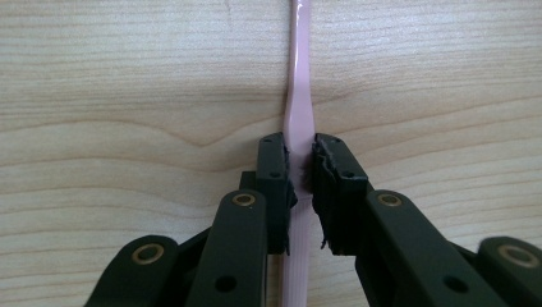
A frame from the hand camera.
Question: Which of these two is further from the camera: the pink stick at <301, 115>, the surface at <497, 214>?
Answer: I'd go with the surface at <497, 214>.

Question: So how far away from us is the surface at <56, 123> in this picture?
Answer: Roughly 99 mm.

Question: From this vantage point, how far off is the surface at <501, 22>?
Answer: Its depth is about 103 mm.

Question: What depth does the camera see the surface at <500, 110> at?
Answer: About 111 mm from the camera.

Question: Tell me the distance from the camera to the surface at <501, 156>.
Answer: Maybe 115 mm.

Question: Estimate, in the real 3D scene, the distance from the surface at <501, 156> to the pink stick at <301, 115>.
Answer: 88 mm

